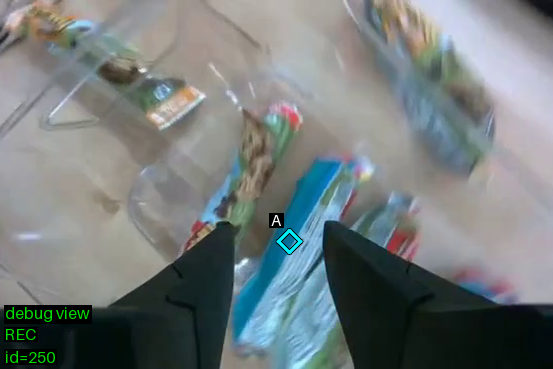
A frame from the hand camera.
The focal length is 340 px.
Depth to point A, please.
roughly 189 mm
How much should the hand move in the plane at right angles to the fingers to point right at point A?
9 mm to the right and 42 mm down
